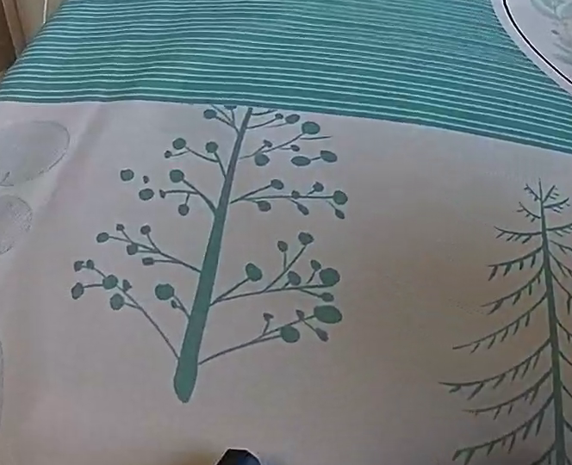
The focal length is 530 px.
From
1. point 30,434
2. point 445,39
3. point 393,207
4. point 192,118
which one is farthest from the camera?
point 445,39

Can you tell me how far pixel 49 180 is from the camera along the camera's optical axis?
182 mm

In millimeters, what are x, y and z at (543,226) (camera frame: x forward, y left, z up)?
(154, -81, 4)

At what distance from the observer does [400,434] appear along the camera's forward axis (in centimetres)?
12.2

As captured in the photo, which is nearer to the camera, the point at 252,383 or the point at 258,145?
the point at 252,383

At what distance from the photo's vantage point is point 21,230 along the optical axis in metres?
0.17

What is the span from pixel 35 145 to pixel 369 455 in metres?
0.17

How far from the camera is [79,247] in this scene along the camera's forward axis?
0.537 feet

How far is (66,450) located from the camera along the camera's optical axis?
0.13m

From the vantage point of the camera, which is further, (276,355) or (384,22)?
(384,22)

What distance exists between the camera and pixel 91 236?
165 mm

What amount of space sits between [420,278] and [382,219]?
0.02 metres

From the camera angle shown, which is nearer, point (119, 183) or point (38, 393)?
point (38, 393)

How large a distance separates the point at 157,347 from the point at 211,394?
0.02 m

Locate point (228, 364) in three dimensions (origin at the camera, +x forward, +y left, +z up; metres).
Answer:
(0.137, 0.016, -0.034)

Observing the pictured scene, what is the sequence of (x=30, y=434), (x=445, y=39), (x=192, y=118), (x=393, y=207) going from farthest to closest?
(x=445, y=39) → (x=192, y=118) → (x=393, y=207) → (x=30, y=434)

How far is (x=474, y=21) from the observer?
222 mm

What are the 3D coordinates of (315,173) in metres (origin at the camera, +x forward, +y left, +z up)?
(0.171, -0.009, 0.019)

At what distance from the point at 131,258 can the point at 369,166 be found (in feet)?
0.27

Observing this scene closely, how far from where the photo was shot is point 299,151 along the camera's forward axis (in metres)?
0.18

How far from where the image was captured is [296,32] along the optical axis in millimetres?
220

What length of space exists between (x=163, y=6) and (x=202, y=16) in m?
0.03

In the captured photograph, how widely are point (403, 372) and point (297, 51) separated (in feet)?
0.46
